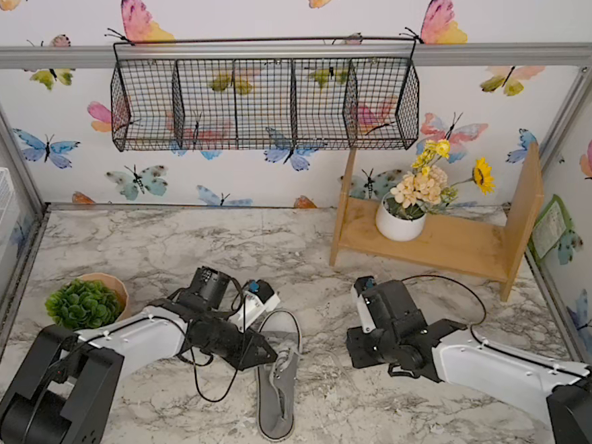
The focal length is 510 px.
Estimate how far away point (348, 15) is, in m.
0.896
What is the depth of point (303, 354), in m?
0.973
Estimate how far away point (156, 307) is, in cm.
70.4
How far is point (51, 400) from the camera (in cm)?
51.6
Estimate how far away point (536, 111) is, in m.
1.061
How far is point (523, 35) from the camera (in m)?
0.952
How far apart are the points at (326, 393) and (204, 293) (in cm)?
32.6
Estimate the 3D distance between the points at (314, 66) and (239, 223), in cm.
40.5
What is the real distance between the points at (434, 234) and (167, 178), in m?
0.618
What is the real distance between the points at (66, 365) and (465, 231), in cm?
86.3
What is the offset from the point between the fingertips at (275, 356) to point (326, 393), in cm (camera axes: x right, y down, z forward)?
9.5, 7.3, 2.5
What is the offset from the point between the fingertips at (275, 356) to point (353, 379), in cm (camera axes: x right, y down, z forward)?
14.9, 5.1, 4.8
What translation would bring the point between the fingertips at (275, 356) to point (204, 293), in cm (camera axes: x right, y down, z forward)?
-11.5, -12.3, -13.0
